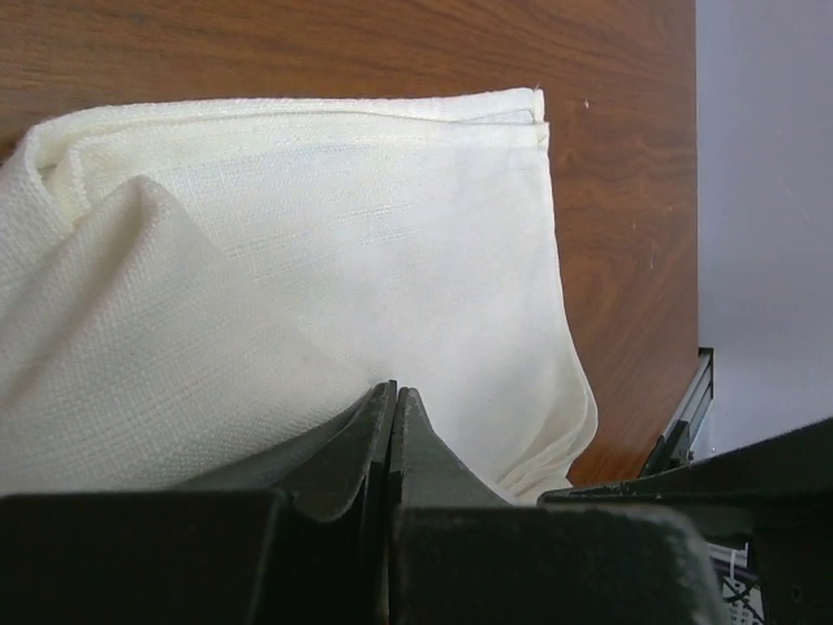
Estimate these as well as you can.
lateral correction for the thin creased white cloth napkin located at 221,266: Left
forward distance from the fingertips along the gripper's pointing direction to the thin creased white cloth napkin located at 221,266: 0.6 cm
